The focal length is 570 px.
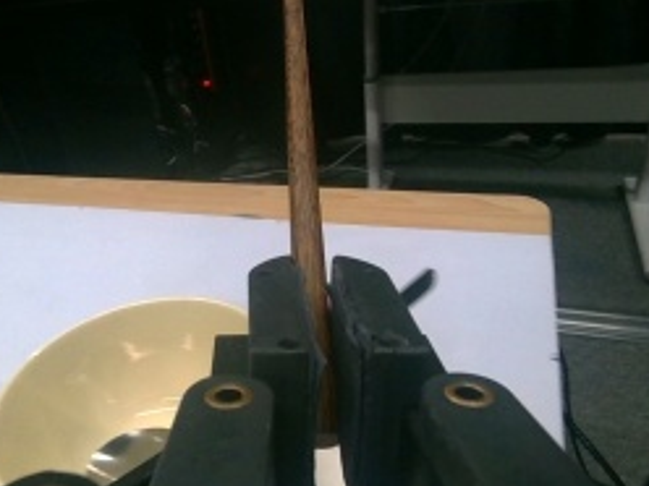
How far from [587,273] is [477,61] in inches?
27.93

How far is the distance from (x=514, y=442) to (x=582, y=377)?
4.156ft

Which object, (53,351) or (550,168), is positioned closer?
(53,351)

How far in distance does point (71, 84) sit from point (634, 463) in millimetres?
1582

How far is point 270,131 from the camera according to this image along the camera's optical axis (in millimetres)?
2037

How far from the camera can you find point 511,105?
5.503 ft

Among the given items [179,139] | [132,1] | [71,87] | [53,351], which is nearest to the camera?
[53,351]

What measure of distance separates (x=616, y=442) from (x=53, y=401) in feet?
3.541

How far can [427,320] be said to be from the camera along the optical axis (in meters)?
0.347

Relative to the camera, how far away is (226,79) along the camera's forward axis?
199.9 centimetres

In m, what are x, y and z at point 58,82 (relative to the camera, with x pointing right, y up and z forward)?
(-0.737, 0.447, 1.523)

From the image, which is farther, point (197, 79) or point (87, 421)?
point (197, 79)

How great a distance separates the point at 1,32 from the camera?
4.523 feet

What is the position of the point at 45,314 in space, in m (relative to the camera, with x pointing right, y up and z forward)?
(-0.194, -0.050, 0.376)

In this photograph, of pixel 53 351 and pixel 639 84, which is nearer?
pixel 53 351

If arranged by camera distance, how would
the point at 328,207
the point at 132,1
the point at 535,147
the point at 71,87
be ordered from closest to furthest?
the point at 328,207, the point at 132,1, the point at 71,87, the point at 535,147

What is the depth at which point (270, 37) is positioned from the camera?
6.120 feet

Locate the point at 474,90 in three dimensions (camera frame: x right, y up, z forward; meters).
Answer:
(0.416, 0.428, 1.672)

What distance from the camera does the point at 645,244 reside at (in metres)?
1.501

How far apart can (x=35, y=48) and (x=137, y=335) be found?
4.845ft

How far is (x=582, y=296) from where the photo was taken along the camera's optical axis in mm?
1401

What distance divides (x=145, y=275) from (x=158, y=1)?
944 mm

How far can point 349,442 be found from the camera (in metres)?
0.081
